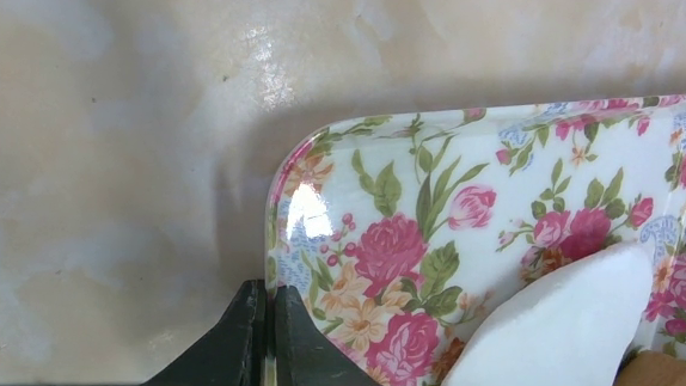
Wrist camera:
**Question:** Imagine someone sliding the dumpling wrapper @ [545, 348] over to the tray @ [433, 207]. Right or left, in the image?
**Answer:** Left

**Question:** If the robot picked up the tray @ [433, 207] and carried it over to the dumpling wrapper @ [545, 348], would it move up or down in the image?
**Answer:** Down

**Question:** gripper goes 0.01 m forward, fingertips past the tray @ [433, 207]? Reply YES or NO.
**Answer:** NO

